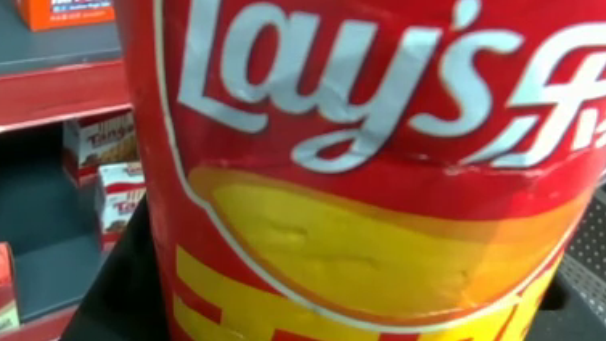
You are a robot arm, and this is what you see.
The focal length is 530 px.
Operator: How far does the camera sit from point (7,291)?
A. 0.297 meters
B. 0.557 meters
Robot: B
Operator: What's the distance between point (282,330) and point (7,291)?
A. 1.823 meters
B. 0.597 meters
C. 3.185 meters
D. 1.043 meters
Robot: B
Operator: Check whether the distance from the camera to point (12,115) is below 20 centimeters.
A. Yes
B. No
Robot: B
